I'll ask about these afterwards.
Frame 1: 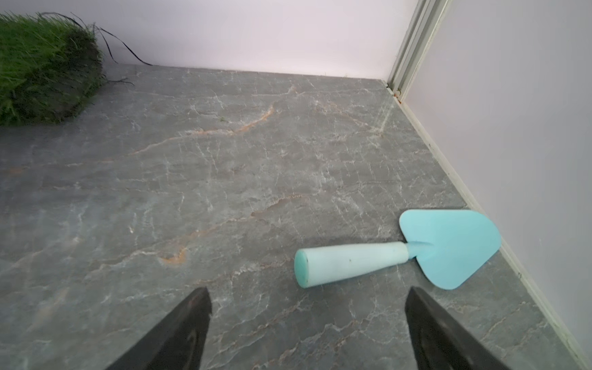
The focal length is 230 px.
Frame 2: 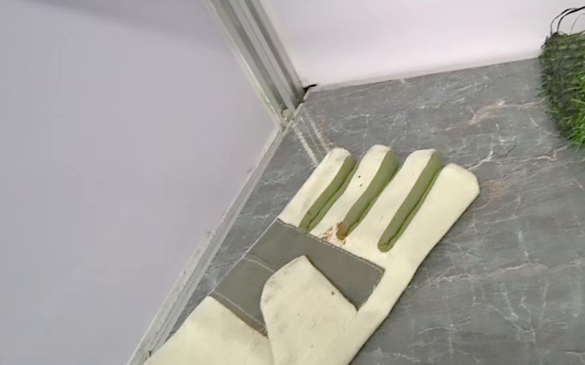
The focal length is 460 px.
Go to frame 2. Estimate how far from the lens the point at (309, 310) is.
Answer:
Around 30.0 cm.
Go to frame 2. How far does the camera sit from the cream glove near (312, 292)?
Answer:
Roughly 30.9 cm from the viewpoint.
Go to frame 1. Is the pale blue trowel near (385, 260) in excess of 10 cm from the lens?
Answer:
yes
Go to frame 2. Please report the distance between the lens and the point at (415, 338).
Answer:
Depth: 25.6 cm.
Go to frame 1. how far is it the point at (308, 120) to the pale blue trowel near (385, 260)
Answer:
About 21.1 cm, straight-line.
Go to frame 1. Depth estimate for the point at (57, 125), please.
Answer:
26.8 cm, roughly.
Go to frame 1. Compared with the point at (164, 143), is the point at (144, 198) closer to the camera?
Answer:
yes
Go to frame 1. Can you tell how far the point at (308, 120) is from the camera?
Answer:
Its depth is about 33.2 cm.
